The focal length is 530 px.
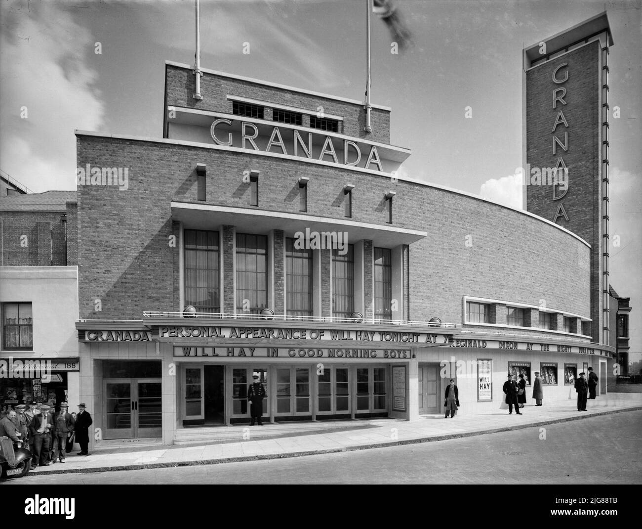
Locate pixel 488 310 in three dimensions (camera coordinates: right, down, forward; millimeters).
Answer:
(9504, 2625, 29922)

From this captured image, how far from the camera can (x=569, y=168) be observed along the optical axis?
4575cm

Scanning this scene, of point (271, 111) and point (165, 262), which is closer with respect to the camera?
point (165, 262)

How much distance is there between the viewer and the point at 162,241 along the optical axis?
20.7m

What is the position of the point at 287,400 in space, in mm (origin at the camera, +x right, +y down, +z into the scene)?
(-1503, 6025, 23391)

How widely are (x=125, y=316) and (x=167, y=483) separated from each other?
28.4ft

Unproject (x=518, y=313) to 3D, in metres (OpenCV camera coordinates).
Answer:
(12.14, 2.99, 32.31)

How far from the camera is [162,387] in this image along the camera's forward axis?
19359 millimetres

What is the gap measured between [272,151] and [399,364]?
12.6 metres

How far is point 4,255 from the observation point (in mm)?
28938

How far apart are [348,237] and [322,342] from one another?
5579 mm

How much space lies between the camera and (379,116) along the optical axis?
105 ft

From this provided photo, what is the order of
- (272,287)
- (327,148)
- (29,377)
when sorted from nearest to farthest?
1. (29,377)
2. (272,287)
3. (327,148)

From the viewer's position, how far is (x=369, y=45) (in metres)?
26.7

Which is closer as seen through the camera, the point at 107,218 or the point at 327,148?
the point at 107,218

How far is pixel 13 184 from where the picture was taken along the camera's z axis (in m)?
39.3

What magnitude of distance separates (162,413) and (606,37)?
45.7 meters

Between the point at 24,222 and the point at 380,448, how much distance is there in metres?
24.5

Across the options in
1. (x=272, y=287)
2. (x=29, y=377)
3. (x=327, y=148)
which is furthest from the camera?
(x=327, y=148)

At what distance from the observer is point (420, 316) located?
1032 inches

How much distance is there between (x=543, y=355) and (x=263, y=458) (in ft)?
75.6

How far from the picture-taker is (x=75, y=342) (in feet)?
62.8

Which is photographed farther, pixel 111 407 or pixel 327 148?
pixel 327 148
